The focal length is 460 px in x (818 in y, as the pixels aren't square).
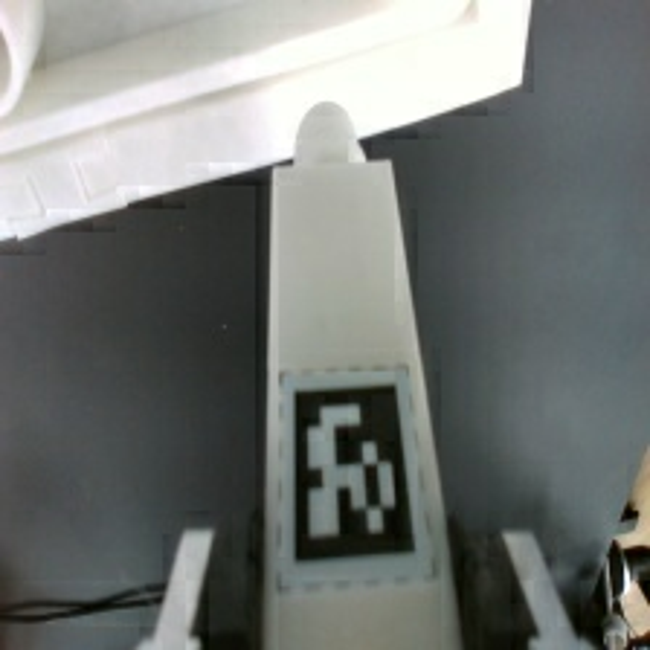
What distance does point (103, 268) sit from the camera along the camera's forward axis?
0.25m

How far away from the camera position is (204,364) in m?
0.29

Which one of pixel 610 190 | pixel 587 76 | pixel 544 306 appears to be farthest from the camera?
pixel 544 306

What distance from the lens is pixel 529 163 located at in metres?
0.25

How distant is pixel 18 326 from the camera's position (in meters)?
0.27

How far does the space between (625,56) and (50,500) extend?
0.40 metres

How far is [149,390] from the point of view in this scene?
0.30 metres

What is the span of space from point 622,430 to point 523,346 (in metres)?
0.12

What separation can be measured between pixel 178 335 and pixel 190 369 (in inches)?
0.73

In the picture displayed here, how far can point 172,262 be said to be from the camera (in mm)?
256

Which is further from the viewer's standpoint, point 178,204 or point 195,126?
point 178,204

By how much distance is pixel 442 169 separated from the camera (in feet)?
0.81

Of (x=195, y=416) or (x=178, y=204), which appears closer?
(x=178, y=204)

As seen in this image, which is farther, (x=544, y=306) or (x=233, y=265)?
(x=544, y=306)

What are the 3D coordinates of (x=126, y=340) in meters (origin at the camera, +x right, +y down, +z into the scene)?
(-0.123, 0.007, 0.278)

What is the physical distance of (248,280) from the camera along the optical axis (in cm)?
26.6

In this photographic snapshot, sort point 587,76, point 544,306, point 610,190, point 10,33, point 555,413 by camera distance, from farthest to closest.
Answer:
point 555,413
point 544,306
point 610,190
point 587,76
point 10,33

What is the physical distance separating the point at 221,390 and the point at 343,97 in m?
0.16

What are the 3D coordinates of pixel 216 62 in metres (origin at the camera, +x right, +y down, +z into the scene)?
(-0.045, -0.057, 0.182)

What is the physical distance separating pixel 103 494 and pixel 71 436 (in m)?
0.04

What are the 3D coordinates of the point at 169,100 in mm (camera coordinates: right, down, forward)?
(-64, -50, 184)

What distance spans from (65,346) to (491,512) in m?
0.33

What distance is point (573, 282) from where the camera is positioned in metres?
0.29
